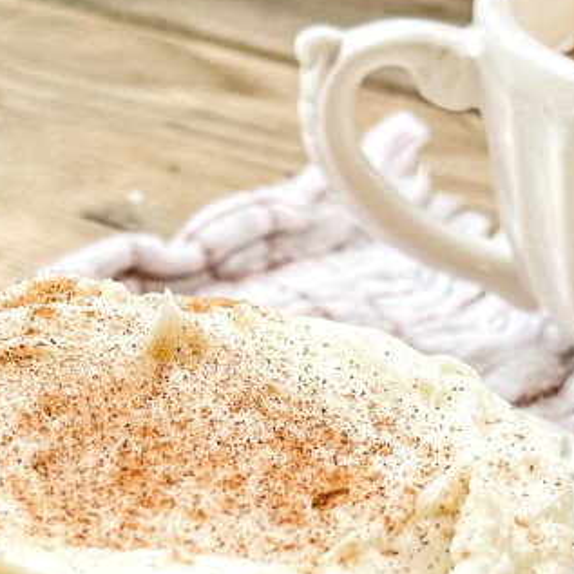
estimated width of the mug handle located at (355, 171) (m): 0.027
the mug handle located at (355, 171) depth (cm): 45.6
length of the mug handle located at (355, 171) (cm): 5.3
